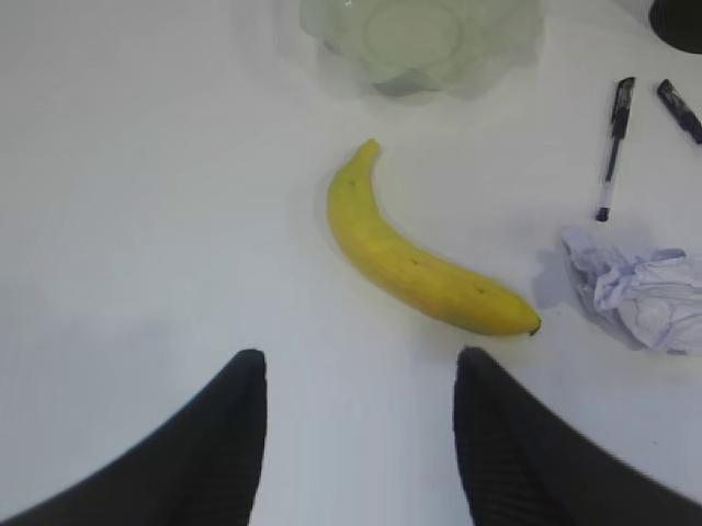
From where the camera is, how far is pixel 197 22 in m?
0.52

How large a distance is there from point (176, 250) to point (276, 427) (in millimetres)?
157

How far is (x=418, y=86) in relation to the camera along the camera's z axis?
48.8 cm

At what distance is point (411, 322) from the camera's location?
0.40m

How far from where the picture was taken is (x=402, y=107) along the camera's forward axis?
478 millimetres

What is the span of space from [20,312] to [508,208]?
379 mm

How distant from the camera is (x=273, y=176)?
1.469 ft

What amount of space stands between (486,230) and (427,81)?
154 millimetres

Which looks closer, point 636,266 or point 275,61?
point 636,266

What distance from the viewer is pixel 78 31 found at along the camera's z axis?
20.12 inches

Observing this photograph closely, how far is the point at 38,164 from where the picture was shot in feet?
1.48

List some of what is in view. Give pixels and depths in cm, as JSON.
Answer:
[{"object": "banana", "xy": [422, 264], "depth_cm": 37.6}]

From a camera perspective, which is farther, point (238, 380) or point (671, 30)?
point (671, 30)

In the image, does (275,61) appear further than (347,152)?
Yes

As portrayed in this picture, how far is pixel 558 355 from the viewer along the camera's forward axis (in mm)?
389

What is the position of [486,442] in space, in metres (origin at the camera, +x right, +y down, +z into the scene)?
(0.024, 0.035, 0.097)

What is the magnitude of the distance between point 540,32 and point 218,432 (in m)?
0.53

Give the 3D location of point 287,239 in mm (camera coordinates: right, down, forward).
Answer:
(-51, -4, 425)
